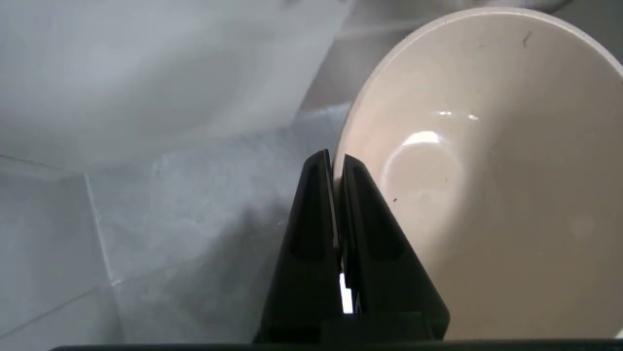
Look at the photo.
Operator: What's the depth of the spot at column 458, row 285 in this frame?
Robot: About 15.8 centimeters from the camera.
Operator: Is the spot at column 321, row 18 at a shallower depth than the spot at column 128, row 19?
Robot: no
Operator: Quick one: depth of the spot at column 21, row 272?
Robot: The depth is 41.3 centimeters.
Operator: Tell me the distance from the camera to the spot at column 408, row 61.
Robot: It's 12.6 centimeters away.
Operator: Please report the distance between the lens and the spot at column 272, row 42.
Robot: Depth: 28.2 centimeters.
